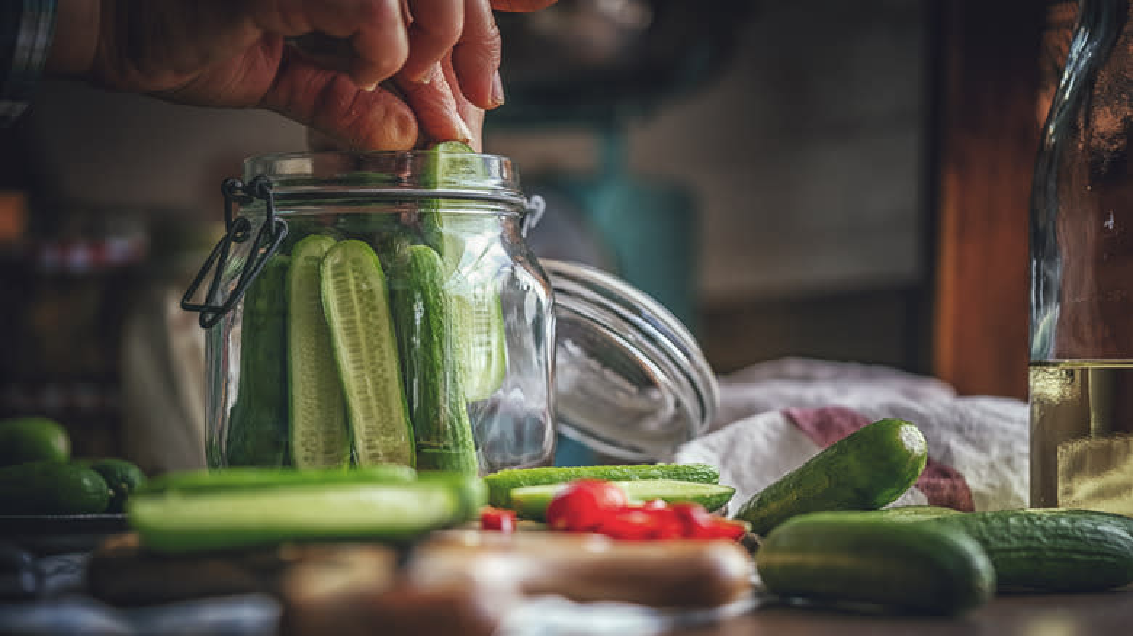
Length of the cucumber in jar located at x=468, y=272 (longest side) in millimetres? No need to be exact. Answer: About 89 mm
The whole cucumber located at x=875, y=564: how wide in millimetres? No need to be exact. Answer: About 24 mm
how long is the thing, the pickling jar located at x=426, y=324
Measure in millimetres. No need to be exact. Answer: About 182 mm
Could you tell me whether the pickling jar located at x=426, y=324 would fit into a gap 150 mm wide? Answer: Yes
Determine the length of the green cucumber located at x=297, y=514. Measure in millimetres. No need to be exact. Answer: About 88 mm
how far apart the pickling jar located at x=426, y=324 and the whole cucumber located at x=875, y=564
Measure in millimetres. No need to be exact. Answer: About 178 mm
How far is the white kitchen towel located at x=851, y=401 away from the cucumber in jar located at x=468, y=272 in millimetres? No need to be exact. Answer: About 210 mm
